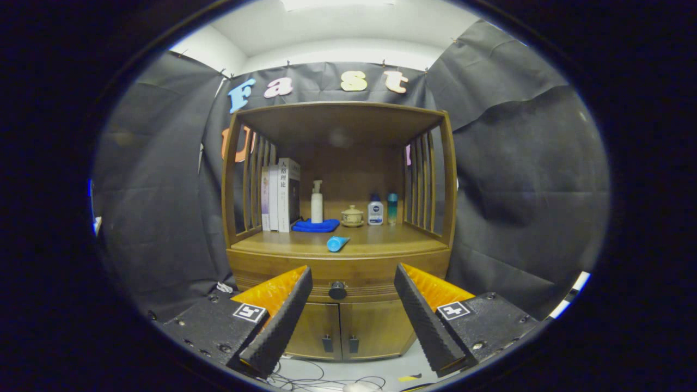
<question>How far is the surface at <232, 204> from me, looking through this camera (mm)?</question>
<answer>353</answer>
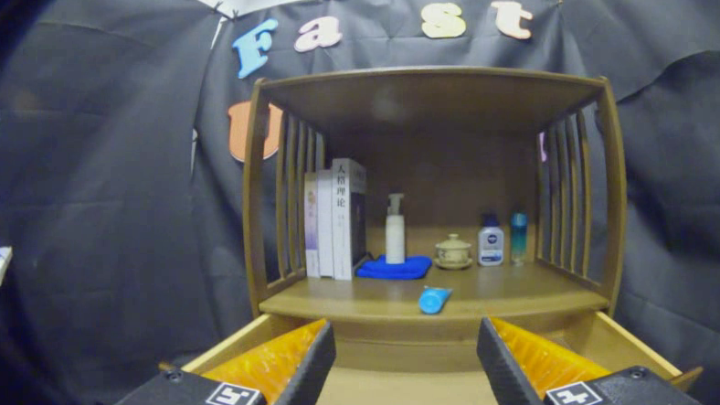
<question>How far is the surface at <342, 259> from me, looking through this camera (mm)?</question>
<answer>579</answer>
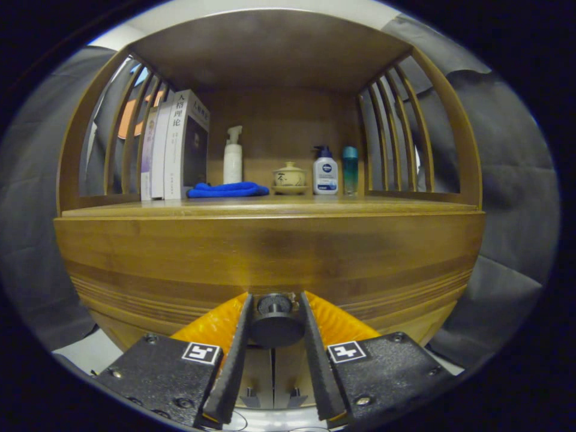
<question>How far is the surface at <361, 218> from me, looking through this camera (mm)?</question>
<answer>139</answer>
